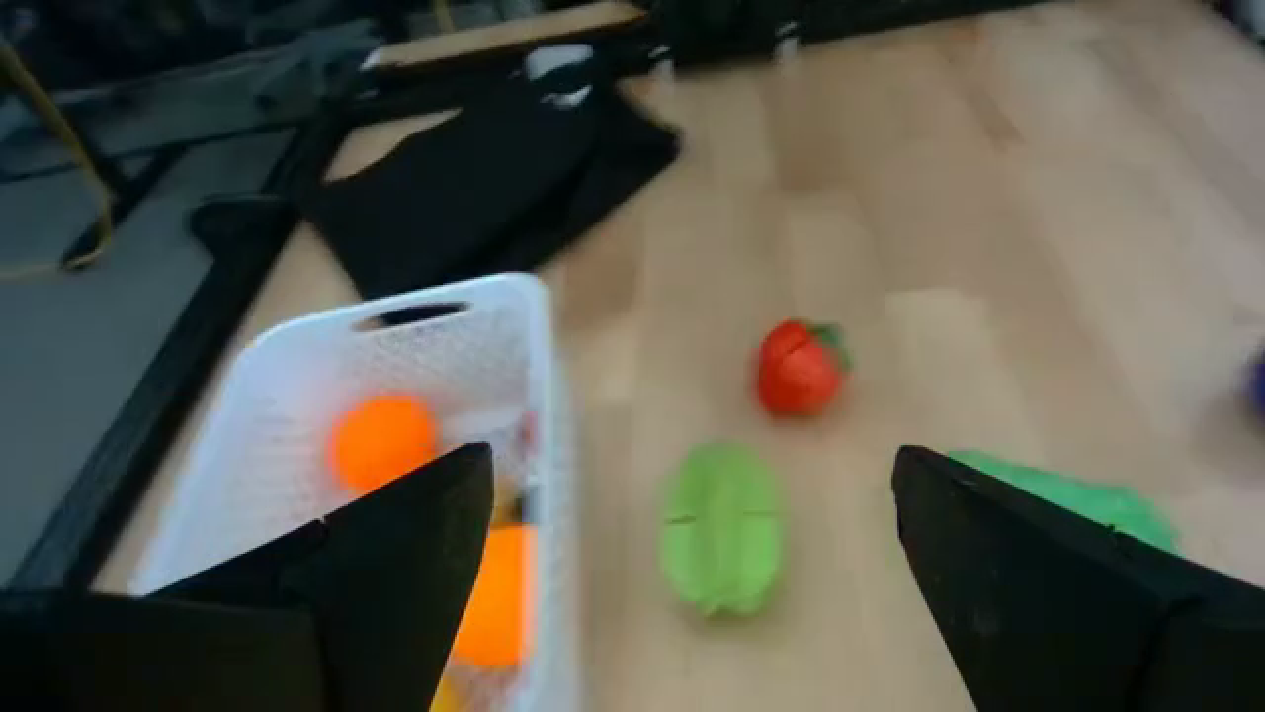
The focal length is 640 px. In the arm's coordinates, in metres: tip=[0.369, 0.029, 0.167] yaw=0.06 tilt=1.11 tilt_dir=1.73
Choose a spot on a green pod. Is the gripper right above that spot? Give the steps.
Green pod: at (722, 525)
Spot straight below the gripper: below the picture
Error right in the picture ≈ -0.004 m
Error up in the picture ≈ 0.061 m
Picture right, in the arm's axes = (cos(yaw), sin(yaw)) = (cos(0.06), sin(0.06)) = (0.998, 0.060)
Picture up, in the arm's axes = (-sin(yaw), cos(yaw)) = (-0.060, 0.998)
Move = error right × picture right + error up × picture up = -0.004 × (0.998, 0.060) + 0.061 × (-0.060, 0.998) = (-0.008, 0.061) m
Target = tip + move = (0.369, 0.029) + (-0.008, 0.061) = (0.361, 0.090) m
Distance to move = √((-0.008)² + 0.061²) = 0.062 m
Lined up (within 0.02 m)? 0.062 ≥ 0.02, so no
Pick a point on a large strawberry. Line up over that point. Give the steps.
Large strawberry: at (801, 376)
Spot straight below the gripper: below the picture
Error right in the picture ≈ 0.038 m
Error up in the picture ≈ 0.134 m
Picture right, in the arm's axes = (cos(yaw), sin(yaw)) = (cos(0.06), sin(0.06)) = (0.998, 0.060)
Picture up, in the arm's axes = (-sin(yaw), cos(yaw)) = (-0.060, 0.998)
Move = error right × picture right + error up × picture up = 0.038 × (0.998, 0.060) + 0.134 × (-0.060, 0.998) = (0.030, 0.136) m
Target = tip + move = (0.369, 0.029) + (0.030, 0.136) = (0.399, 0.165) m
Distance to move = √(0.030² + 0.136²) = 0.139 m
Already lined up (within 0.02 m)? 0.139 ≥ 0.02, so no
